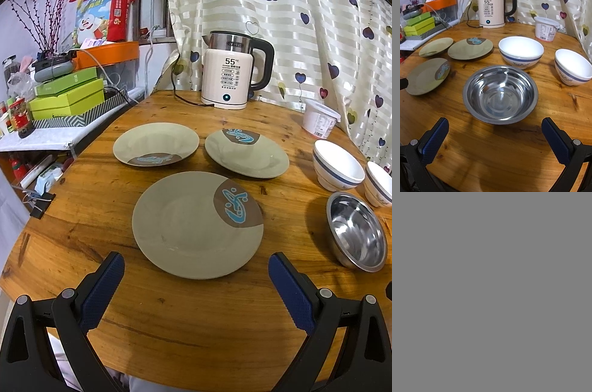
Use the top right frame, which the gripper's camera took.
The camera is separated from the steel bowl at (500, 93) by 22 centimeters.
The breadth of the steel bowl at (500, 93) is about 13 centimeters.
